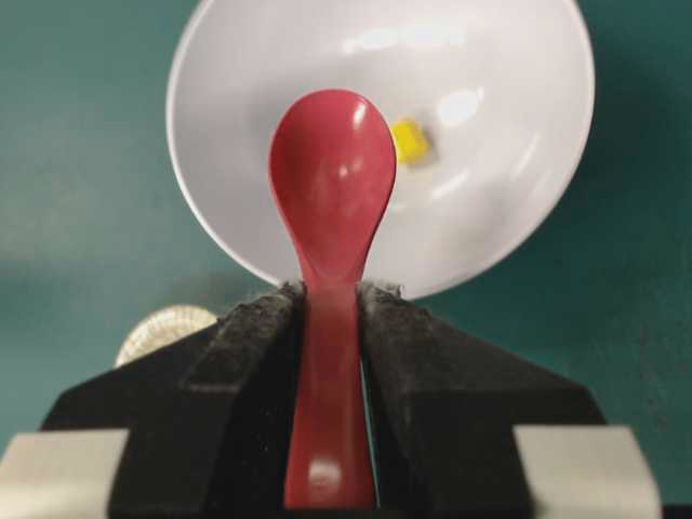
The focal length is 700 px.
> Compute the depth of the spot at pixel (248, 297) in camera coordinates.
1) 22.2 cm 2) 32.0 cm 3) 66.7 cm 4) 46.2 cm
2) 32.0 cm
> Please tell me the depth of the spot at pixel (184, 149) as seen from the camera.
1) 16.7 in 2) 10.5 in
2) 10.5 in
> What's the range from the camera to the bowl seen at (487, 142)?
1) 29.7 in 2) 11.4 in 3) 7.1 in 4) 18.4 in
2) 11.4 in
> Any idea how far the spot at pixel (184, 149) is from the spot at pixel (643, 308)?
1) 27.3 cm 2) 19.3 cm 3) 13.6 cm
2) 19.3 cm
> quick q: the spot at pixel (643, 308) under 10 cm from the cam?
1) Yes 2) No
2) No
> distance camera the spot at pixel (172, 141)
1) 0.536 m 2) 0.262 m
2) 0.262 m
